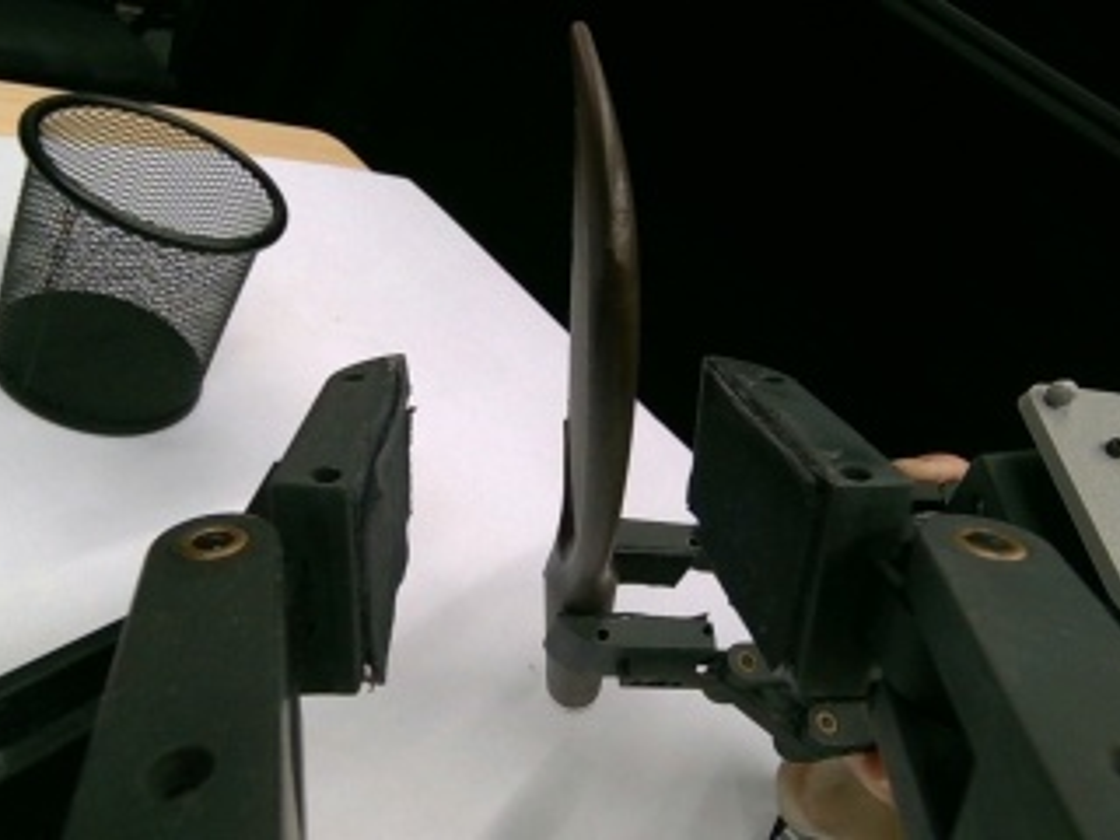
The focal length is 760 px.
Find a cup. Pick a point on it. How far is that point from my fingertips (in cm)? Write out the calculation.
Where the fingertips would meet: pixel (571, 434), depth ≈ 11.2 cm
Cup: pixel (110, 309), depth ≈ 26.3 cm
Forward = object depth − fingertip depth = 26.3 − 11.2 = 15.1 cm
Right of the fingertips ≈ -14.7 cm
Down from the fingertips ≈ -4.1 cm
Straight-line distance = √(forward² + right² + down²) = √(15.1² + (-14.7)² + (-4.1)²) = 21.5 cm
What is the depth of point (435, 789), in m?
0.267
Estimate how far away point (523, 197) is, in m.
1.383
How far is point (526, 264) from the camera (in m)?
1.409
